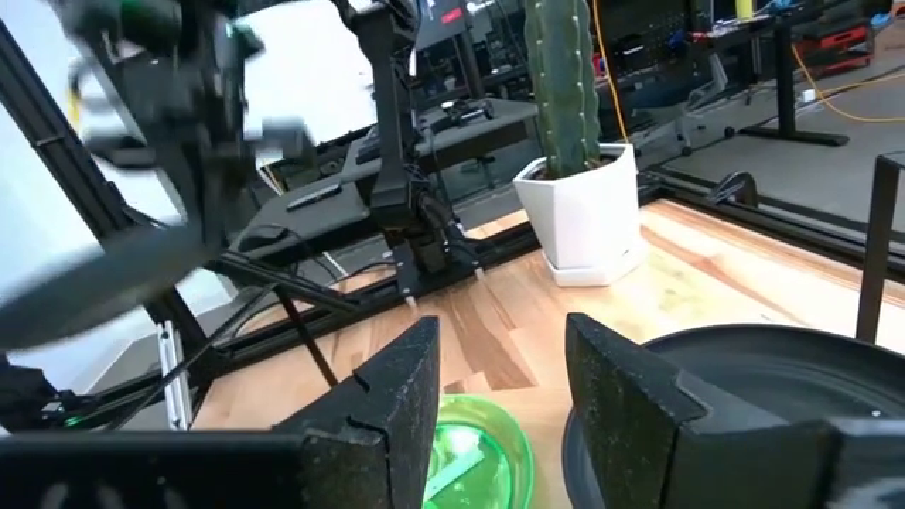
Alignment check: must the black plate near (x=809, y=373) move left or right in the picture to be in line with the fixed gripper?

left

For the black plate near (x=809, y=373) to end up at the translucent green plate near (x=482, y=460), does it shift right or left?

left

